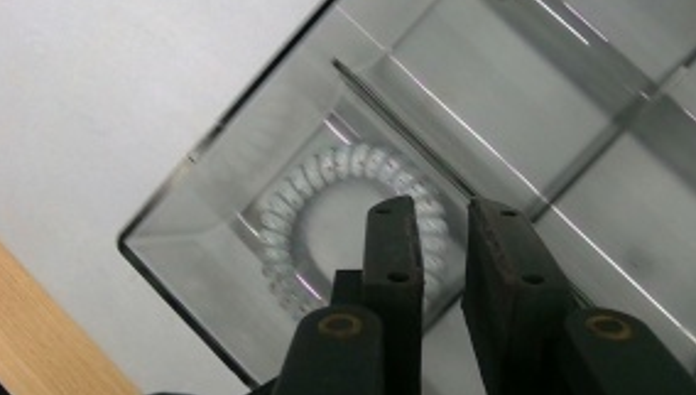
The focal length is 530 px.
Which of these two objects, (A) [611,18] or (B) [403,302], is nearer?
(B) [403,302]

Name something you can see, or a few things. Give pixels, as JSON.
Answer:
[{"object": "white spiral hair tie", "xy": [300, 207]}]

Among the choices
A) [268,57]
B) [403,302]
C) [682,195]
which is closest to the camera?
[403,302]

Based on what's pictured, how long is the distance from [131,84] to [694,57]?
6.23 inches

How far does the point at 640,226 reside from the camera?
0.435 feet

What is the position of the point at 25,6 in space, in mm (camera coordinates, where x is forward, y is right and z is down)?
(177, -99, -59)

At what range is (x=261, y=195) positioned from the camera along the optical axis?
0.16 m

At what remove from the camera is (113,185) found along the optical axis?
0.17m

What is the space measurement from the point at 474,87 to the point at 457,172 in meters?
0.02

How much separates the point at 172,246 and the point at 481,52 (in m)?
0.10

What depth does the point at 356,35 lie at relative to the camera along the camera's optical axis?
0.15 meters

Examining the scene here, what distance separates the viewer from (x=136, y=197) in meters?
0.17

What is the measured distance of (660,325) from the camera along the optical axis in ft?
0.43

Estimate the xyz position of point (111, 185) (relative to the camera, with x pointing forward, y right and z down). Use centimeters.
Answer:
(16.8, -7.1, -0.3)

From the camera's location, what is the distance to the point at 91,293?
169 mm

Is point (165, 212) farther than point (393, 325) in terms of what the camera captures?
Yes

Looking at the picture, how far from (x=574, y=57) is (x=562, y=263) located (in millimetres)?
55

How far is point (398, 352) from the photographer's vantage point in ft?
0.24
